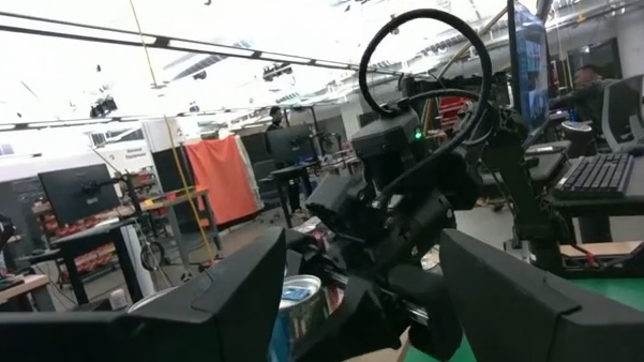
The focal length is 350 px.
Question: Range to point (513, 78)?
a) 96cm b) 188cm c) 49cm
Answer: a

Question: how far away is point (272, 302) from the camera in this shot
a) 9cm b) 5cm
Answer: a

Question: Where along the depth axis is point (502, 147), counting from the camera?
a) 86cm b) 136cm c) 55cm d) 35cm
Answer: c

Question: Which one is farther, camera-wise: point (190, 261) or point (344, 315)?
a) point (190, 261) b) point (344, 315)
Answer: a

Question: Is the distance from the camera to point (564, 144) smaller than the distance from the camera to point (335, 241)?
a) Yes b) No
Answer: b

